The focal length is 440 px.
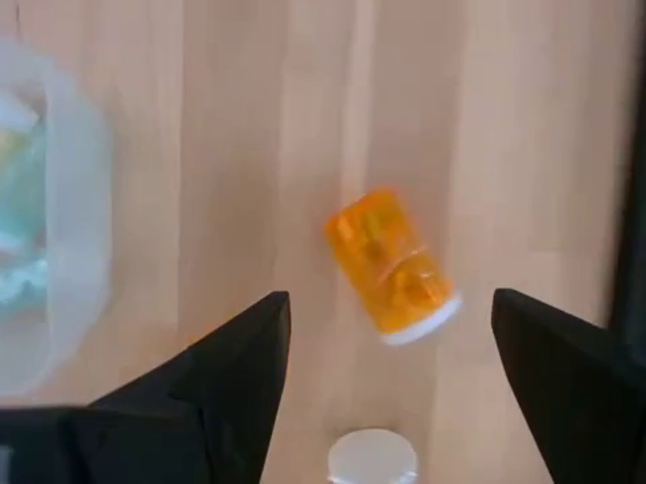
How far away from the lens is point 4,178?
21.0cm

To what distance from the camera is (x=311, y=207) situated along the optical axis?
22.8 cm

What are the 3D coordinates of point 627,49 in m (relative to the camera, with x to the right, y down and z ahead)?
(0.167, -0.106, 0.227)

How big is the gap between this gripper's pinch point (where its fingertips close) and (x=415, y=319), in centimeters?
9.7

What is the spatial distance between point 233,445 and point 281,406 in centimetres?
17.8

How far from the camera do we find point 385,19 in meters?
0.219

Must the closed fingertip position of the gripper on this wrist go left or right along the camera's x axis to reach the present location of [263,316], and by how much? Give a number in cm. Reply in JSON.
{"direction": "left", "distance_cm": 3.1}

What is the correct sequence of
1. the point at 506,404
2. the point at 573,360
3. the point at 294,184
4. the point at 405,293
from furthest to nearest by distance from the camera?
1. the point at 506,404
2. the point at 294,184
3. the point at 405,293
4. the point at 573,360

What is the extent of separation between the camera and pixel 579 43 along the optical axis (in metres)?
0.225

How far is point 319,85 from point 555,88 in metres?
0.127

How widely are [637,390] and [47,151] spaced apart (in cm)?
24.2

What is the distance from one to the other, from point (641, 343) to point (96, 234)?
0.300 meters

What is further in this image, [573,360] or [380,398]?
[380,398]

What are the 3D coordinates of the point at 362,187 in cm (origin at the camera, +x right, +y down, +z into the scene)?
(2.1, -2.8, 22.8)

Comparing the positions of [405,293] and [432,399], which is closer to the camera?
[405,293]

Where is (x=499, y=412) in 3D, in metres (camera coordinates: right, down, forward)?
(0.104, 0.100, 0.249)

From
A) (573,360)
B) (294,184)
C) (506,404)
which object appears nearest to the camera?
(573,360)

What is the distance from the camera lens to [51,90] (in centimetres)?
21.4

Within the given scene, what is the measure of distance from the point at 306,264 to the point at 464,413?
0.418 feet

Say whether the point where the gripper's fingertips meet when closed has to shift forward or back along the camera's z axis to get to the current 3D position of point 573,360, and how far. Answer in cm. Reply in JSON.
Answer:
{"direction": "back", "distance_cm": 3.5}

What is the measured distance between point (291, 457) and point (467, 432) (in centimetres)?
10.3

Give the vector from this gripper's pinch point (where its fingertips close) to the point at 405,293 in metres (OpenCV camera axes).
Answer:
(0.021, 0.006, 0.097)

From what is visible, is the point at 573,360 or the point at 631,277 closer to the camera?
the point at 573,360

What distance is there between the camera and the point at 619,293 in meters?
0.243

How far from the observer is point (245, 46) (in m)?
0.217

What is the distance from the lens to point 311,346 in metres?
0.237

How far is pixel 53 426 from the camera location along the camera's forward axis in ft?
0.115
